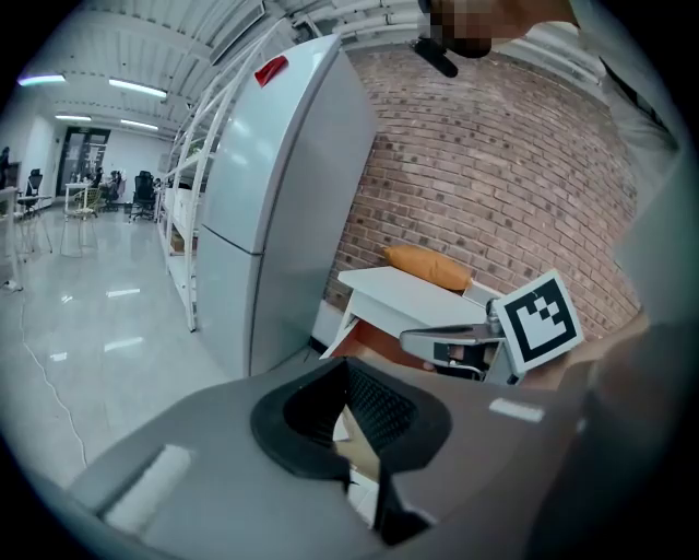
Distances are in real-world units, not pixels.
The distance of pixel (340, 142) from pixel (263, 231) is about 475 mm.
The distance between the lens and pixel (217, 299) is 578 mm.
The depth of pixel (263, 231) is 453 mm.
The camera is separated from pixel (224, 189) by 486 mm.
